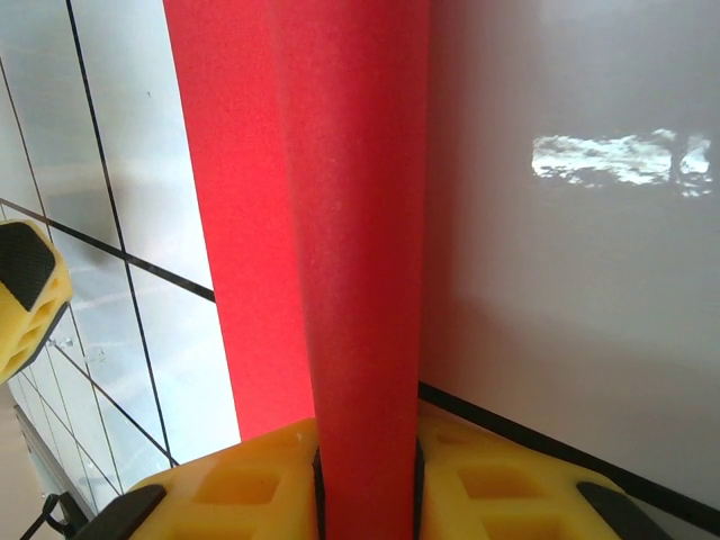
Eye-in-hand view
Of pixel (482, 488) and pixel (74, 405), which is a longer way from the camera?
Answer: pixel (74, 405)
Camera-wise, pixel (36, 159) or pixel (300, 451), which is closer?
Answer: pixel (300, 451)
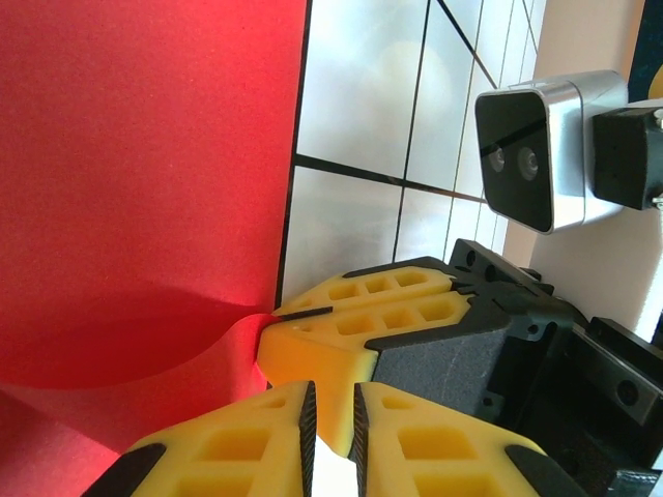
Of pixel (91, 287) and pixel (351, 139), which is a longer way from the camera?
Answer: pixel (351, 139)
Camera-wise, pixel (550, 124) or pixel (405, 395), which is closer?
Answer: pixel (405, 395)
